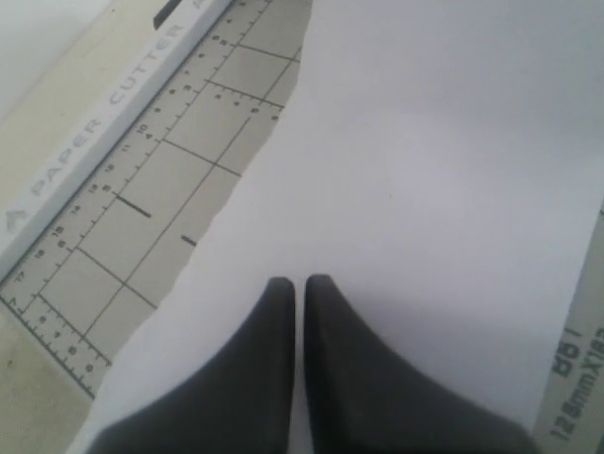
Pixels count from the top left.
Could you estimate how far the surface at x=278, y=198 is from the camera?
Answer:
5.9 in
Give me the depth of the surface at x=150, y=52.
Answer:
7.9 in
Which has the lower depth value, the surface at x=231, y=268 or the surface at x=52, y=187?
Answer:
the surface at x=231, y=268
What's the distance to the surface at x=114, y=328 from the camera position?
Answer:
6.0 in
